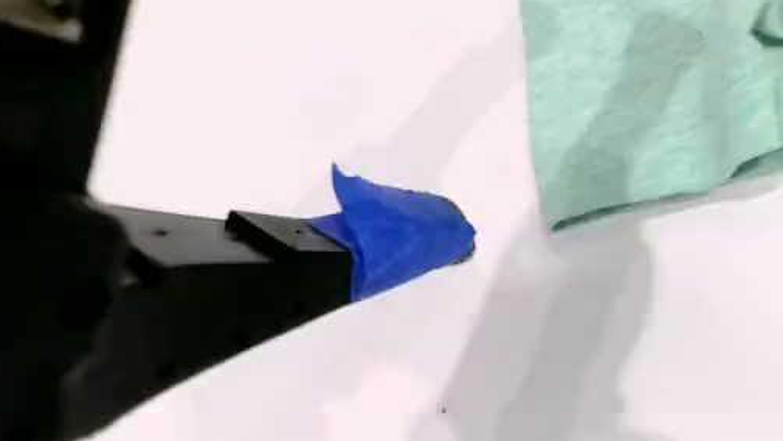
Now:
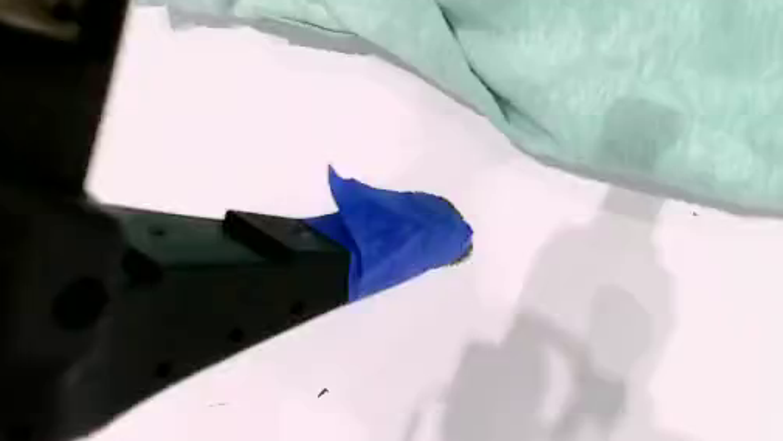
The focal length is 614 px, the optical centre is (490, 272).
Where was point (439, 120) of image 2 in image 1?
out of view
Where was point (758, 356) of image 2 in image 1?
out of view
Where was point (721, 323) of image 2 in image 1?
out of view
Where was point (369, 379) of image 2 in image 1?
out of view
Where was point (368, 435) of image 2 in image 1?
out of view
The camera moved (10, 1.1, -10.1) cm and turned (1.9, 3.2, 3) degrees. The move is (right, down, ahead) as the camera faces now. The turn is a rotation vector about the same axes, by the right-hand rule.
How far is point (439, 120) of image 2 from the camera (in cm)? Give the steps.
In image 1: out of view, so can't triangulate
Depth by eye ~ 18.9 cm
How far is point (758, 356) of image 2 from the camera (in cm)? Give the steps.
In image 1: out of view, so can't triangulate
Depth by eye ~ 13.6 cm
